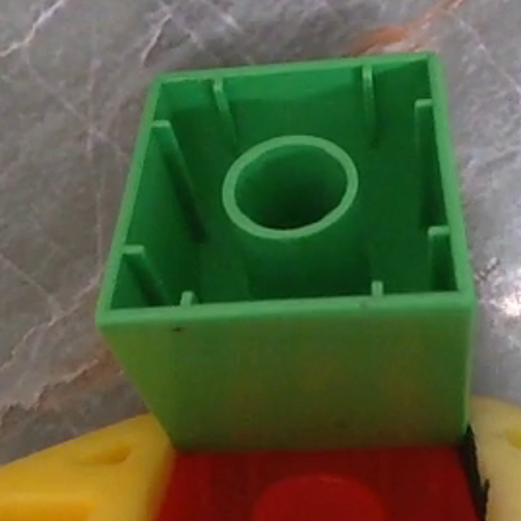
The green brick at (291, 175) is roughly 31 millimetres across.
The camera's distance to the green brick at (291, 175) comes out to 80 millimetres.
